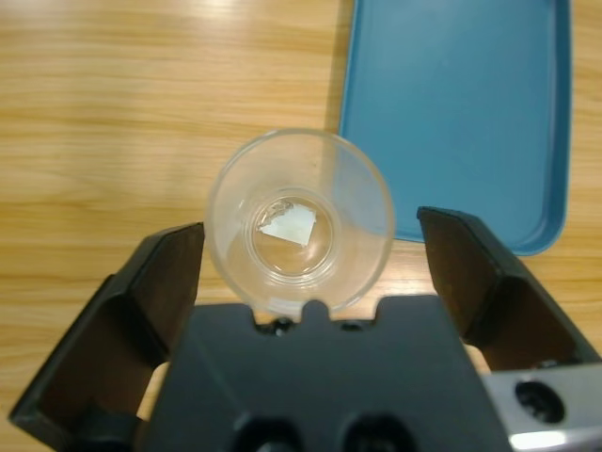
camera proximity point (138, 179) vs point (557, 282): Point (138, 179)
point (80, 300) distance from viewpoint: 0.172 m
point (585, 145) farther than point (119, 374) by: 0.142 m
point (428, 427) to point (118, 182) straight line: 0.205 m
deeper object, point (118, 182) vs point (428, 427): Point (118, 182)
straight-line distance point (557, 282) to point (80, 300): 0.329 m
